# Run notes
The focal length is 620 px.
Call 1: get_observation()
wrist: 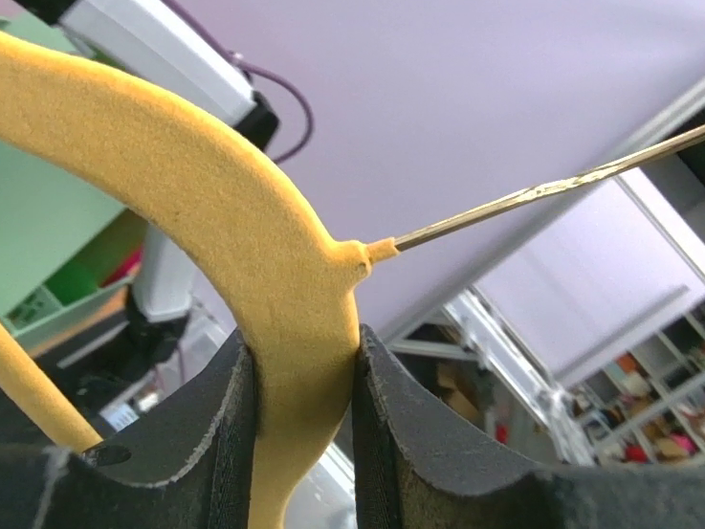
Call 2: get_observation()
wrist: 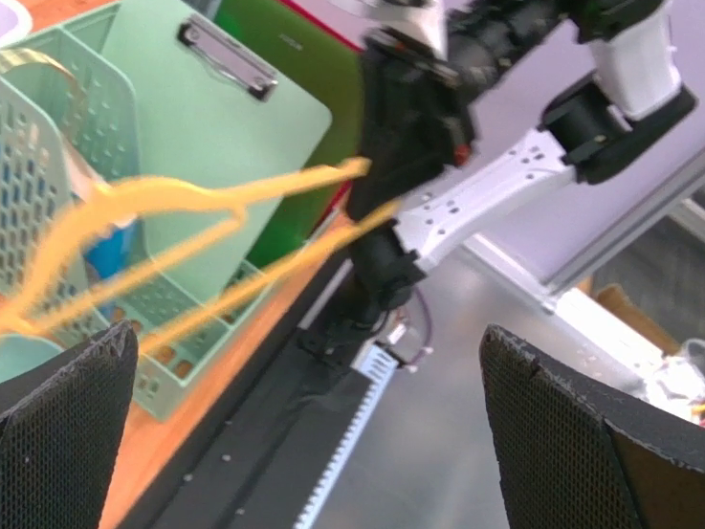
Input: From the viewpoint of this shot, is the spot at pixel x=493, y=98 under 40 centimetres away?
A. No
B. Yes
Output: A.
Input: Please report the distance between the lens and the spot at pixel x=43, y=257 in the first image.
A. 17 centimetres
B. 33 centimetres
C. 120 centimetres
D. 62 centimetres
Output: D.
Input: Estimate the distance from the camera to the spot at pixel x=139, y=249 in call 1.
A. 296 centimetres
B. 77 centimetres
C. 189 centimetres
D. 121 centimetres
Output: B.
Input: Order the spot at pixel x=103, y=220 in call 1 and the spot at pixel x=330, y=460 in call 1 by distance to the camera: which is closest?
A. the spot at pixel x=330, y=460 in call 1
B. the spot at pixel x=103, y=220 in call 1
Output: B.
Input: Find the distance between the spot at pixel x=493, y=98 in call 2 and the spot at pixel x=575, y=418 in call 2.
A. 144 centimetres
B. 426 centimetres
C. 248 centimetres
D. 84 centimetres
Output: D.
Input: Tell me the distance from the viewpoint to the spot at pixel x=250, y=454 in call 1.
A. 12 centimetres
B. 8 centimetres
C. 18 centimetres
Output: A.
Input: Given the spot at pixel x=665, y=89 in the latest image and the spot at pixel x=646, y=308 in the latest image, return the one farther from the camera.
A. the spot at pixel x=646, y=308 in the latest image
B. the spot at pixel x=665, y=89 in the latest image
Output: A.
